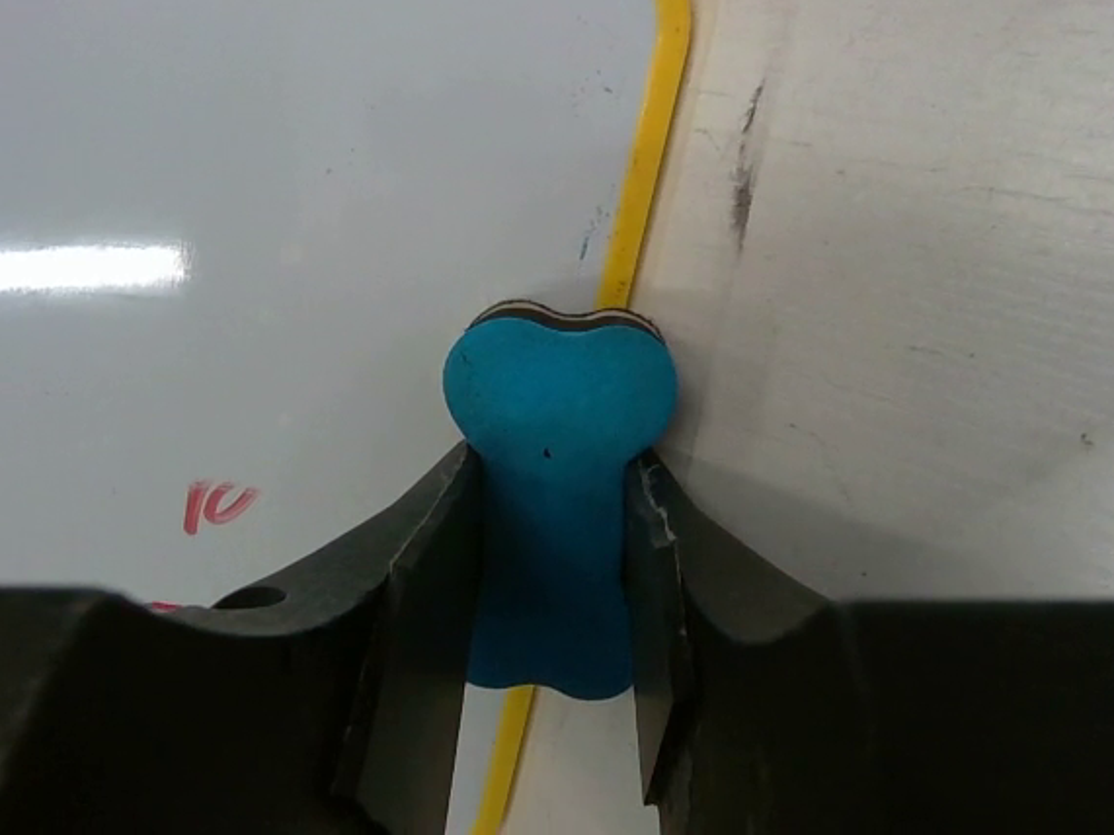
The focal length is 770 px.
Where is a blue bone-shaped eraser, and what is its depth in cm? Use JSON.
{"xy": [557, 397], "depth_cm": 12.6}
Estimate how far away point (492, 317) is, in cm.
12.9
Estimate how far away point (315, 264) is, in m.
0.198
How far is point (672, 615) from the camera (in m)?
0.070
